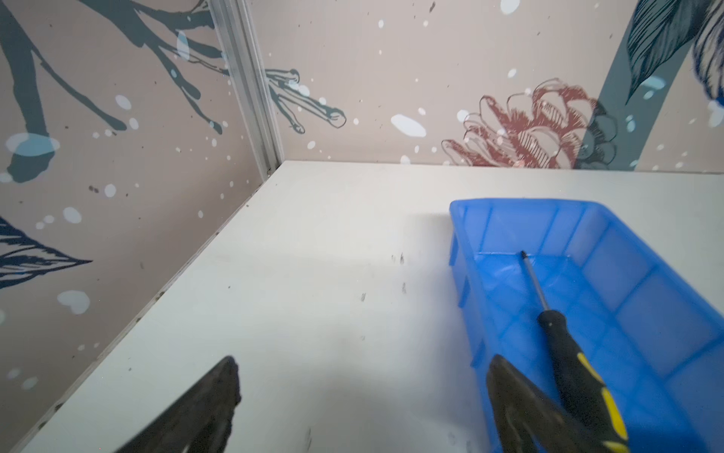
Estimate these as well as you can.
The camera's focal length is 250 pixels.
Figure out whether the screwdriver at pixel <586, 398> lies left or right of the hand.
right
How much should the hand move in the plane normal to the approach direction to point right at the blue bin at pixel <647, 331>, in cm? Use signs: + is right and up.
(+20.1, -5.5)
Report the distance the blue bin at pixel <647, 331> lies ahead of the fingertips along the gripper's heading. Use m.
0.062
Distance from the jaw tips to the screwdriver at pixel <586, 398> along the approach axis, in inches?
0.9
